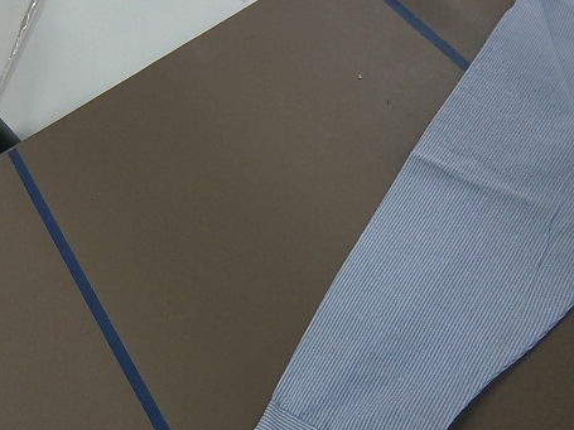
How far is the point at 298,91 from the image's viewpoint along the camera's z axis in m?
0.571

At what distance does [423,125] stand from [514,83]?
0.092 meters

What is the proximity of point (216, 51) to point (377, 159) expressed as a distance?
0.208 meters

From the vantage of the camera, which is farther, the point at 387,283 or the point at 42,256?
the point at 42,256

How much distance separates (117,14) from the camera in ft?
2.590

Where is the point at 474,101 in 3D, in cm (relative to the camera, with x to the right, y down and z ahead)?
(16.9, -10.2, 54.4)

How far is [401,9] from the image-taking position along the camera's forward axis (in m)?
0.604

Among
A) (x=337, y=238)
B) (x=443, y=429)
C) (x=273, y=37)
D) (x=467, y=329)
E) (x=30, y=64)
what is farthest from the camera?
(x=30, y=64)

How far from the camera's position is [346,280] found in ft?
1.568

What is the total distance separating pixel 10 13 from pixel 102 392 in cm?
59.8

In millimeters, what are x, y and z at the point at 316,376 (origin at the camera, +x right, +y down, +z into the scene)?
(22, 123, 443)

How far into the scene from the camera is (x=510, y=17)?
583 millimetres

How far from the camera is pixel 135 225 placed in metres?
0.523

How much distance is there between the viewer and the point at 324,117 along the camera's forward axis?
21.83 inches

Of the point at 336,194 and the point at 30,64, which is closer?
the point at 336,194

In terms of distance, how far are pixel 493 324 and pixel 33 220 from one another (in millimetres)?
409

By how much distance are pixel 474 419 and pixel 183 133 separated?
0.355 m

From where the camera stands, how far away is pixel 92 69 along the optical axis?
0.750 meters

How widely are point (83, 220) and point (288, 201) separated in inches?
7.40

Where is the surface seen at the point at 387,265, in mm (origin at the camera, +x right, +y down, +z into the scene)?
(82, 41, 480)

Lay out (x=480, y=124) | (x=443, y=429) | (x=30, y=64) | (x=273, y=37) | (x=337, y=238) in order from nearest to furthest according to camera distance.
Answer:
1. (x=443, y=429)
2. (x=337, y=238)
3. (x=480, y=124)
4. (x=273, y=37)
5. (x=30, y=64)

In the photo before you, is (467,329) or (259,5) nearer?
(467,329)

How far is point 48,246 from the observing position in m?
0.521
